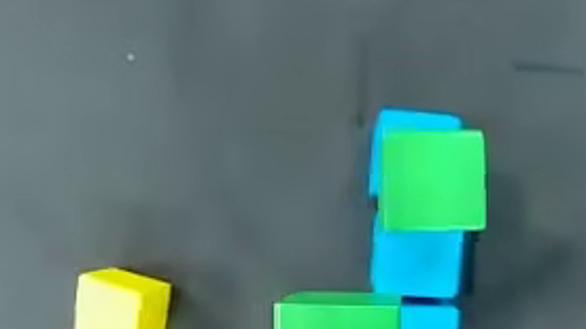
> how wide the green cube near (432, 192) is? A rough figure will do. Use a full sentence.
The real-world width of the green cube near (432, 192) is close to 3 centimetres.
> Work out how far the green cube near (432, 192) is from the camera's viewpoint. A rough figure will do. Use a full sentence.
The z-distance from the camera to the green cube near (432, 192) is 13 centimetres.
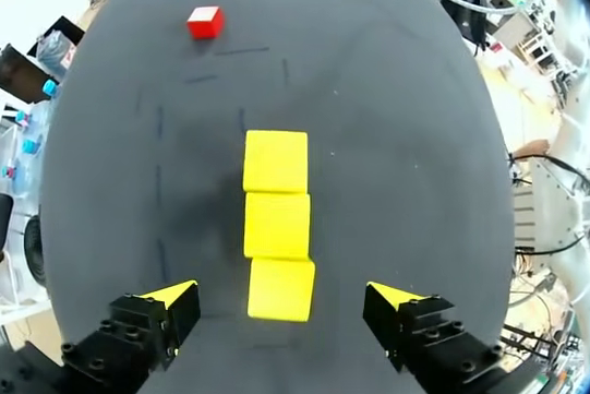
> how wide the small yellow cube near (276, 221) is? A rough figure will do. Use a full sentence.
The real-world width of the small yellow cube near (276, 221) is close to 3 centimetres.
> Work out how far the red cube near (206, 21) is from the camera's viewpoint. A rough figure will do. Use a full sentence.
The z-distance from the camera to the red cube near (206, 21) is 18 centimetres.
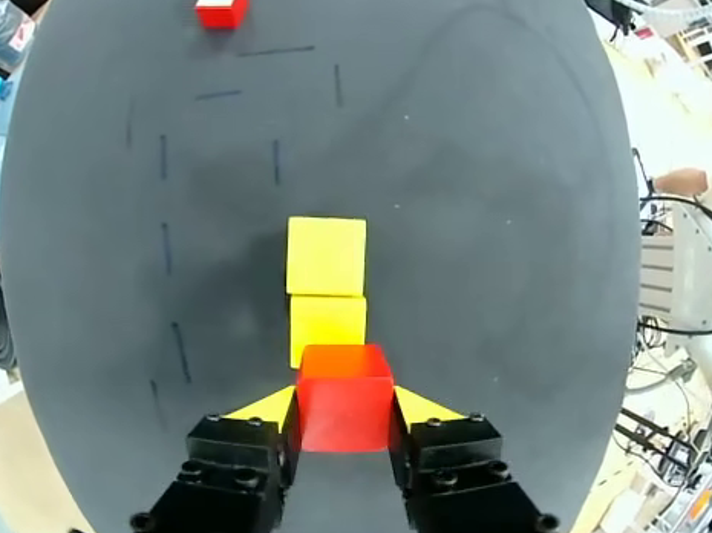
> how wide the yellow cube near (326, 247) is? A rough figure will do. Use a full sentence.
The real-world width of the yellow cube near (326, 247) is close to 3 centimetres.
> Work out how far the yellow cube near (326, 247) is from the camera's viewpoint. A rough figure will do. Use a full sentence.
The z-distance from the camera to the yellow cube near (326, 247) is 13 centimetres.
